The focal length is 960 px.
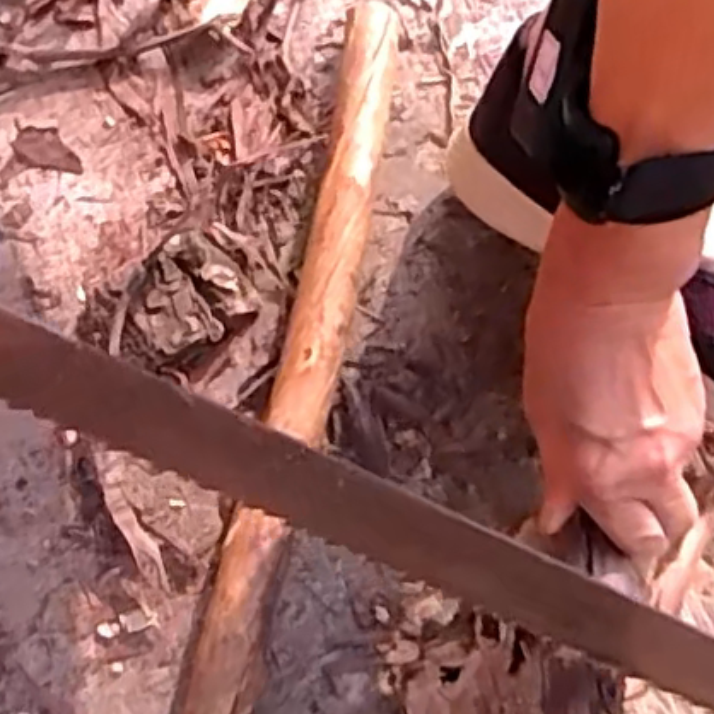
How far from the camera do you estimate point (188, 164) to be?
21.45 inches

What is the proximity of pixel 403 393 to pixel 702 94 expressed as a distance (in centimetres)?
26.7

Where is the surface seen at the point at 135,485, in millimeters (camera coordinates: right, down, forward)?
(-118, 68, 497)

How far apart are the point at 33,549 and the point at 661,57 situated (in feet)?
1.231

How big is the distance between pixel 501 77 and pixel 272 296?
165 mm

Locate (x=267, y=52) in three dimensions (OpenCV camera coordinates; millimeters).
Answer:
(-54, -178, 561)

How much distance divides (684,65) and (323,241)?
25.6cm

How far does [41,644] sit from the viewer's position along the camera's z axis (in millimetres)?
470

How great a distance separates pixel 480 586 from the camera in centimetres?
31.3

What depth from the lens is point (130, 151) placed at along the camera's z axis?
549 millimetres

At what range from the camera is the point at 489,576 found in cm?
30.3

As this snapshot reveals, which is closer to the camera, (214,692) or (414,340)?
(214,692)

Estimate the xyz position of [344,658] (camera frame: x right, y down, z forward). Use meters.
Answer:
(-0.008, 0.152, 0.482)

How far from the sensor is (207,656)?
44.3cm

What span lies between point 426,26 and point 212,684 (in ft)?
1.286

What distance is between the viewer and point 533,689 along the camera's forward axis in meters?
0.418

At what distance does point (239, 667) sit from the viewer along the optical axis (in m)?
0.440

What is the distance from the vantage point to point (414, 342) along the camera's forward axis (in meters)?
0.529

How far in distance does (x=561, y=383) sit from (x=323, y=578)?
18.6cm
